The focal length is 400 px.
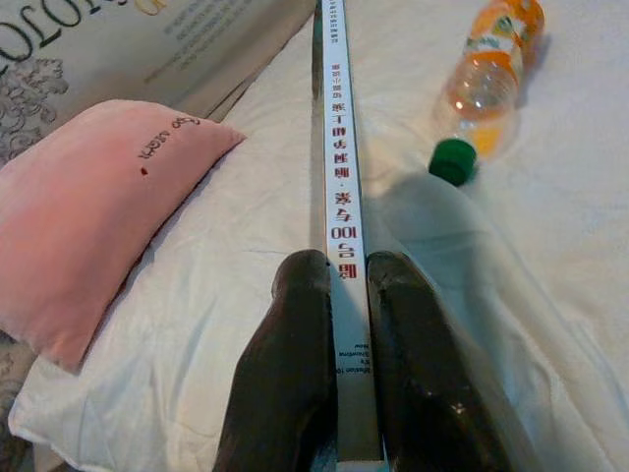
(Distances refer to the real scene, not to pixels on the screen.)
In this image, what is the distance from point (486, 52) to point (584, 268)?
19.4 centimetres

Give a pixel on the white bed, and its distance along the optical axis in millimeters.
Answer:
(550, 197), 243 millimeters

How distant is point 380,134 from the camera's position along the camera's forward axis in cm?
40.8

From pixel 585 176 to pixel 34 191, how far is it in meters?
0.533

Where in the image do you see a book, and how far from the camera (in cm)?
(341, 177), 11.5 cm

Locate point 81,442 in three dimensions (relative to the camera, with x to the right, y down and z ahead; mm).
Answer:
(-222, 198, 383)

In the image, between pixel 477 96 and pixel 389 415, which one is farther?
pixel 477 96

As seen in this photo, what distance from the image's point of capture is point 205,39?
76.1 cm

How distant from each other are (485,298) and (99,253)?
0.405m

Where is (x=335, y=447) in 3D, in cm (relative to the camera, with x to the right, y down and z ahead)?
(0.4, 3.6, 6.7)

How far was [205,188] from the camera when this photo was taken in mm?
563

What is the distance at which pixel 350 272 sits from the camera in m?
0.095

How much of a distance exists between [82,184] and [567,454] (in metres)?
0.504

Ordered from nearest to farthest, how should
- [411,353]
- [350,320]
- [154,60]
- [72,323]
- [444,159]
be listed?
[411,353]
[350,320]
[444,159]
[72,323]
[154,60]

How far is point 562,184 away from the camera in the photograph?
0.803ft

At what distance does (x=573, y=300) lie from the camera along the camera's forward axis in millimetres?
194

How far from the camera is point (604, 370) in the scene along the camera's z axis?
0.168m

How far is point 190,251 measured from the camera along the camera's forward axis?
1.525 ft

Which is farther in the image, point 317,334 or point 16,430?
point 16,430
